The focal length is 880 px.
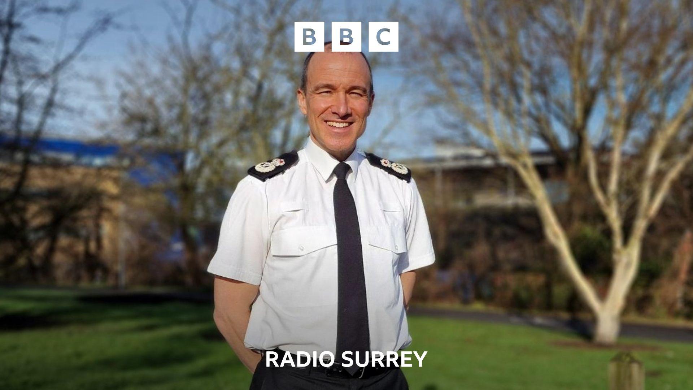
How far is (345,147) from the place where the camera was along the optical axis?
283 centimetres

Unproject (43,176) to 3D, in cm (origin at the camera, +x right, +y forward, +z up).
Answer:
(-570, 1645, 36)

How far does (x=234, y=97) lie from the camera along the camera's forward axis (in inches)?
733

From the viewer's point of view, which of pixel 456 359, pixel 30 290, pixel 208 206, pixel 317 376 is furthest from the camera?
pixel 30 290

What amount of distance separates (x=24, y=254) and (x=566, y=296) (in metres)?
14.7

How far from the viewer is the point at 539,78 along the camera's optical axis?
18797 mm

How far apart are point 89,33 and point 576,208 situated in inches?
514

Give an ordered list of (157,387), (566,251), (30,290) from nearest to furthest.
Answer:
(157,387) → (566,251) → (30,290)

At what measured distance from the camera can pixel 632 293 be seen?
2289 cm

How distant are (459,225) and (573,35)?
37.5 ft

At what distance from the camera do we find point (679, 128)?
1842 cm

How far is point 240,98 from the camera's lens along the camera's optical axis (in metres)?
18.6

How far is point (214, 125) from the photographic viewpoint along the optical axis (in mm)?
19688

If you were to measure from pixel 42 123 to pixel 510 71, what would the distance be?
30.7 ft

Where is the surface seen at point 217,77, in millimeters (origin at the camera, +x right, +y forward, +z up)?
(-2842, 19219, 2588)

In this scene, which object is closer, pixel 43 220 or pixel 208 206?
pixel 43 220

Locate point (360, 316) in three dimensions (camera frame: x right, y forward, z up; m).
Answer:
(0.04, 2.70, -0.38)

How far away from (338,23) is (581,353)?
13789 mm

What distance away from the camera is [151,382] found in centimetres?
1070

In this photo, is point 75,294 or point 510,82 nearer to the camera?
point 510,82

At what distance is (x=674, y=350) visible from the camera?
15992 mm

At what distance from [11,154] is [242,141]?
484 centimetres
